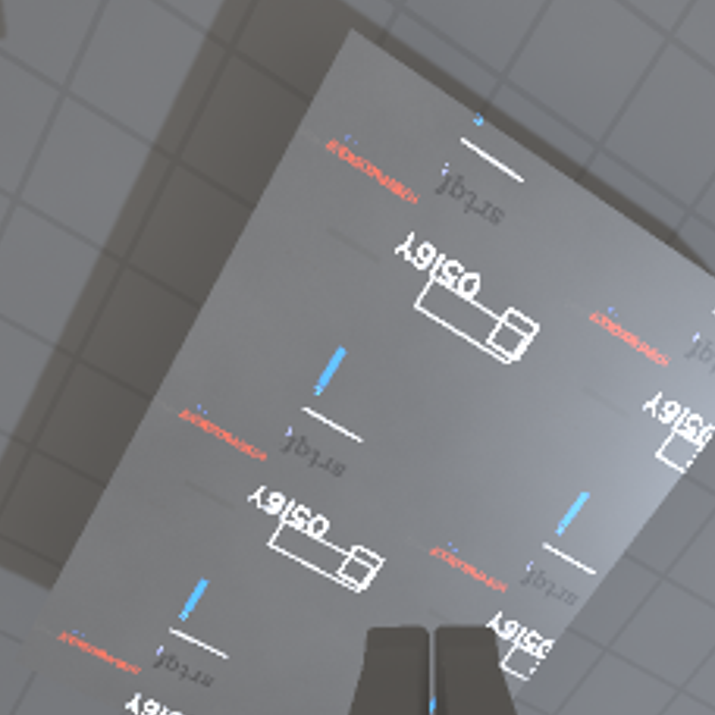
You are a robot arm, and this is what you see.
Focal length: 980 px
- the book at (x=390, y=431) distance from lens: 239 millimetres
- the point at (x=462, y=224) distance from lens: 227 millimetres
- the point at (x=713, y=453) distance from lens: 275 millimetres
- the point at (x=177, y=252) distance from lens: 267 millimetres
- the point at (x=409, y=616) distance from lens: 251 millimetres
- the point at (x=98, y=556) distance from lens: 249 millimetres
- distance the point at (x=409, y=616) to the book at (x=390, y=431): 51 millimetres
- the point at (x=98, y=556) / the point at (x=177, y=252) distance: 81 millimetres
